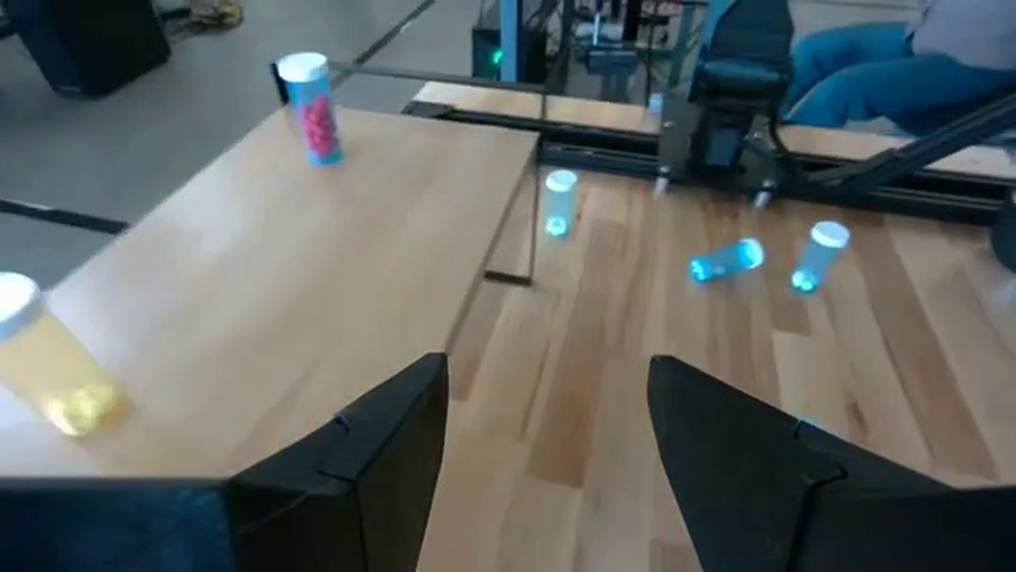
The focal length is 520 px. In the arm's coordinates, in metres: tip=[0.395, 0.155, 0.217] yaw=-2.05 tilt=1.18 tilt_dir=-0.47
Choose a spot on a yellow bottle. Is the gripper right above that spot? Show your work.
Yellow bottle: pixel (48, 374)
Where the gripper would land: below the picture
Error right in the picture ≈ -0.170 m
Error up in the picture ≈ 0.041 m
Picture right, in the arm's axes = (cos(yaw), sin(yaw)) = (cos(-2.05), sin(-2.05)) = (-0.461, -0.887)
Picture up, in the arm's axes = (-sin(yaw), cos(yaw)) = (0.887, -0.461)
Move = error right × picture right + error up × picture up = -0.170 × (-0.461, -0.887) + 0.041 × (0.887, -0.461) = (0.115, 0.132) m
Goal = tip + move = (0.395, 0.155) + (0.115, 0.132) = (0.510, 0.287) m
Distance to move = √(0.115² + 0.132²) = 0.175 m
Lined up (within 0.02 m)? 0.175 ≥ 0.02, so no
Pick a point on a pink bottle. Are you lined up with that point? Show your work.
Pink bottle: pixel (313, 127)
Where the gripper would land: below the picture
Error right in the picture ≈ -0.133 m
Error up in the picture ≈ 0.231 m
Picture right, in the arm's axes = (cos(yaw), sin(yaw)) = (cos(-2.05), sin(-2.05)) = (-0.461, -0.887)
Picture up, in the arm's axes = (-sin(yaw), cos(yaw)) = (0.887, -0.461)
Move = error right × picture right + error up × picture up = -0.133 × (-0.461, -0.887) + 0.231 × (0.887, -0.461) = (0.266, 0.011) m
Goal = tip + move = (0.395, 0.155) + (0.266, 0.011) = (0.661, 0.166) m
Distance to move = √(0.266² + 0.011²) = 0.266 m
Lined up (within 0.02 m)? 0.266 ≥ 0.02, so no
